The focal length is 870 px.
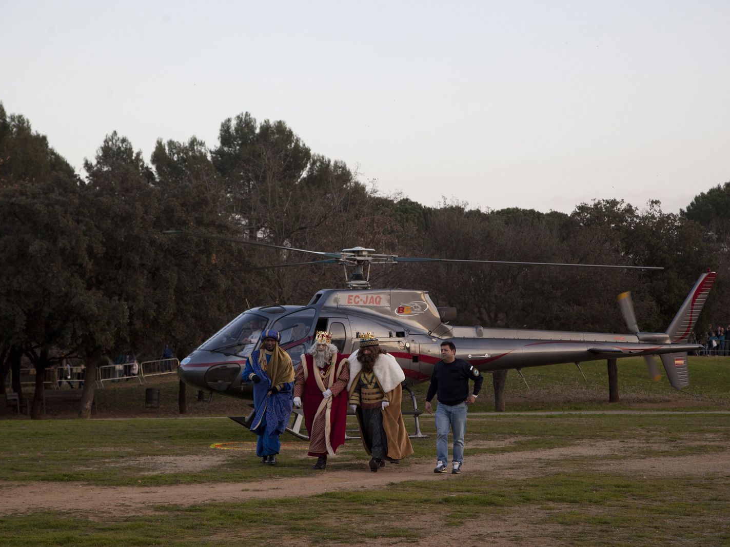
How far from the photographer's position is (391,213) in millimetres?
60069

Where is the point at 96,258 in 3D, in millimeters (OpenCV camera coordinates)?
(-10000, -554, 32604)

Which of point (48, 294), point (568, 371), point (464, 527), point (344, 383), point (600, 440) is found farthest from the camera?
point (568, 371)

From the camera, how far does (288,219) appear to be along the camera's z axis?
46.5m

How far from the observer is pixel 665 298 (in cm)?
5288

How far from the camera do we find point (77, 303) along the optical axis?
30369 mm

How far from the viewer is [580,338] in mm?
19753

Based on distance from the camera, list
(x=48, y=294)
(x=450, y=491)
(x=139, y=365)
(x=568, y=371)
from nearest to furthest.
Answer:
(x=450, y=491) → (x=48, y=294) → (x=568, y=371) → (x=139, y=365)

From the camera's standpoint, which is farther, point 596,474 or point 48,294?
point 48,294

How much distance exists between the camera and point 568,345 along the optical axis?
1946cm

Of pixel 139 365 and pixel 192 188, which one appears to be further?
pixel 139 365

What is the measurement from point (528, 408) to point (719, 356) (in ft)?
55.0

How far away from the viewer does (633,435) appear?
55.9 ft

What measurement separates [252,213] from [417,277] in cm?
1259

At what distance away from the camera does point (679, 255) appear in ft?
181

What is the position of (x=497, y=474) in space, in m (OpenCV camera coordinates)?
(1.77, 2.68, 11.54)

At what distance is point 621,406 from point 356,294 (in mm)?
17179

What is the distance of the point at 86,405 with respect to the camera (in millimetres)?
33208

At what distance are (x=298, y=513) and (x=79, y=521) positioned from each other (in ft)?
6.84

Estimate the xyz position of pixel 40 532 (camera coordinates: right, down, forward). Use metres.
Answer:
(-2.90, 2.31, 7.83)

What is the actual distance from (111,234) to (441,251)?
50.2 feet

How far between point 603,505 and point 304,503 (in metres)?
3.17
